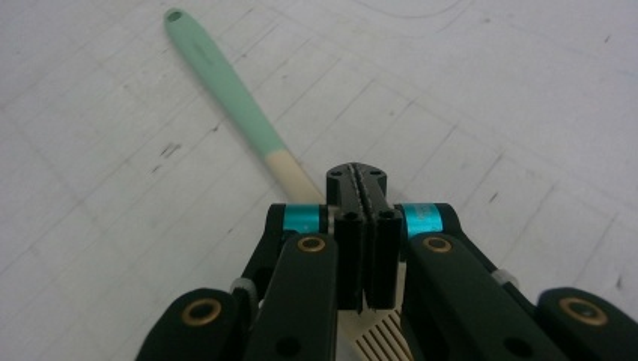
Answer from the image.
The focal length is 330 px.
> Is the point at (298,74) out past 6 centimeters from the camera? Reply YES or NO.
YES
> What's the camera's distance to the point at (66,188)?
approx. 13.6 centimeters
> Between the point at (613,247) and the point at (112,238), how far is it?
approx. 17.3 centimeters
